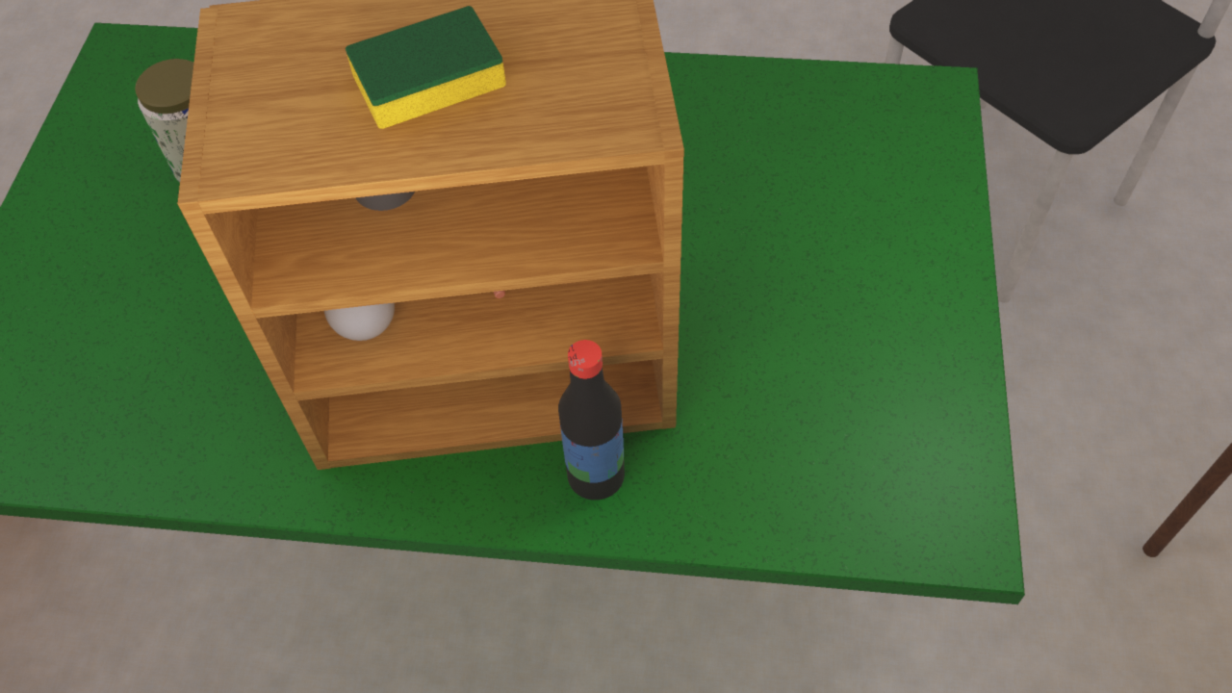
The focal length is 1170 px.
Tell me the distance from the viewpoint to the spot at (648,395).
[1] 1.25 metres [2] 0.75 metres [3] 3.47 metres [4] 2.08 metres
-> [1]
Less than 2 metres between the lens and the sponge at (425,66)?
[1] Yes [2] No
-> [1]
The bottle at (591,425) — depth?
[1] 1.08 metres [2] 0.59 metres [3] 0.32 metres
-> [1]
